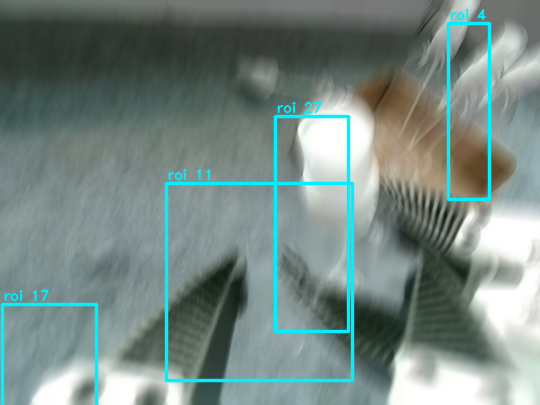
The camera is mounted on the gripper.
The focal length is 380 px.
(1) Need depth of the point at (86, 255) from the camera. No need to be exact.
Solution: 235 mm.
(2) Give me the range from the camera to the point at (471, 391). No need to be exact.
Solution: 70 mm.
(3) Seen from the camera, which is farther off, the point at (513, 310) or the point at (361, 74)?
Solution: The point at (361, 74).
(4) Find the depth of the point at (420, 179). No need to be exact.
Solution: 373 mm.
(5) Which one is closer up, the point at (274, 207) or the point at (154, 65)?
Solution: The point at (274, 207).
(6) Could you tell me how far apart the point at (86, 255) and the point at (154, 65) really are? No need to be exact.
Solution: 212 mm.
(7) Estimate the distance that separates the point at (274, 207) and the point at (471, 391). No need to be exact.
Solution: 235 mm.
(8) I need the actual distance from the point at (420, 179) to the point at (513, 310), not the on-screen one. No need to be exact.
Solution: 292 mm.
